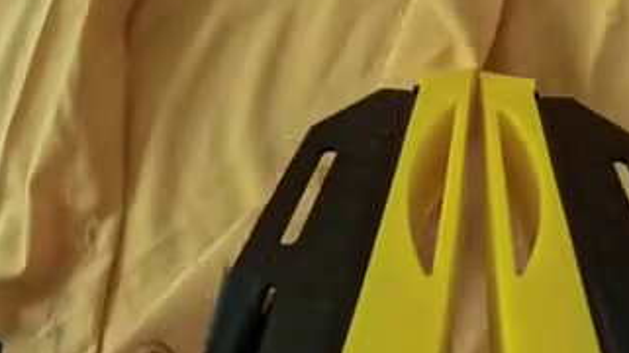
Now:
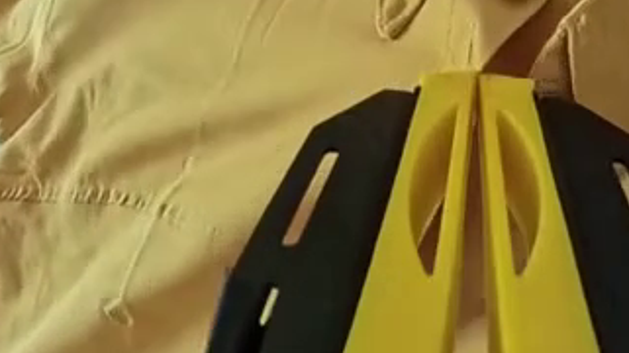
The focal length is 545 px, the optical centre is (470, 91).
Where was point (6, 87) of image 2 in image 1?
out of view
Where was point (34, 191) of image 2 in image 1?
out of view
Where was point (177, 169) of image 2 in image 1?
out of view
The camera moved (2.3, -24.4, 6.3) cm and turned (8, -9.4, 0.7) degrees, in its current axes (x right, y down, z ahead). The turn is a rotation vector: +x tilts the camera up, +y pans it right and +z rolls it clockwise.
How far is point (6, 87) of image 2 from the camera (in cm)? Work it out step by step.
Same point in image 1: out of view, so can't triangulate
Depth: about 35.1 cm
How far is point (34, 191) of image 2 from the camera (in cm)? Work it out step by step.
Same point in image 1: out of view, so can't triangulate
Depth: about 32.5 cm
